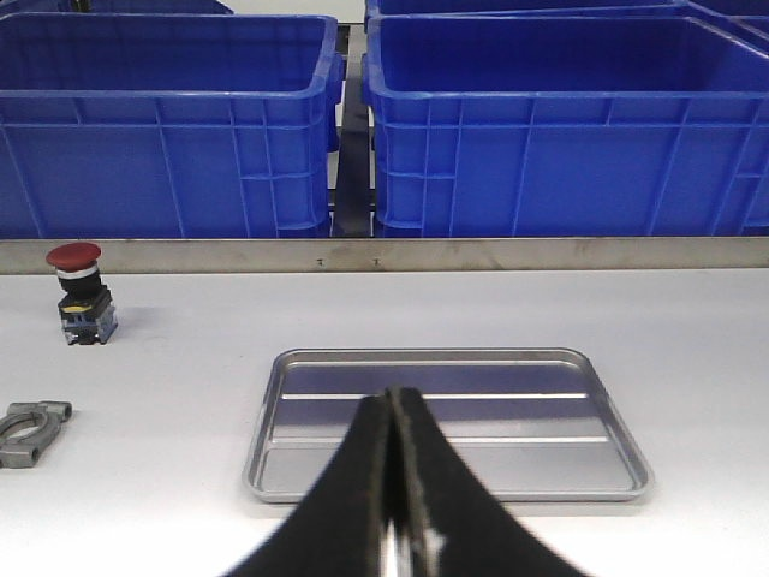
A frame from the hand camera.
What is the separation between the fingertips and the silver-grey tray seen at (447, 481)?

3.6 cm from the fingertips.

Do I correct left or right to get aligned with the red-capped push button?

Pretty sure it's left.

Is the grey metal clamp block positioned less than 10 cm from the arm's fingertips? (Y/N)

N

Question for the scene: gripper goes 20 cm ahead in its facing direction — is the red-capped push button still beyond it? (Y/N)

Y

